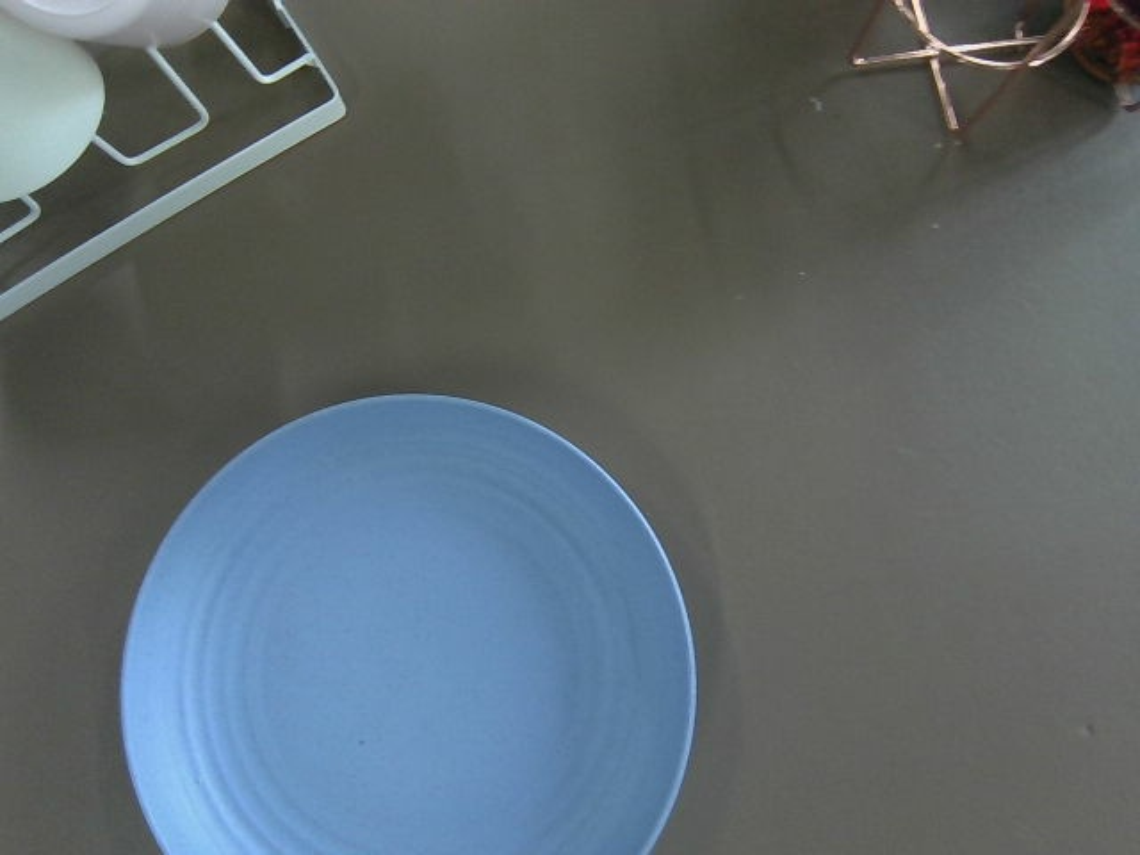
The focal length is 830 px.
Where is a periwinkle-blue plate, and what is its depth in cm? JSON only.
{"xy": [410, 640], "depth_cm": 35.3}
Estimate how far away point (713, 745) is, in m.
0.350
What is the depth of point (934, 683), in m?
0.356
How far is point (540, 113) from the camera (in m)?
0.399
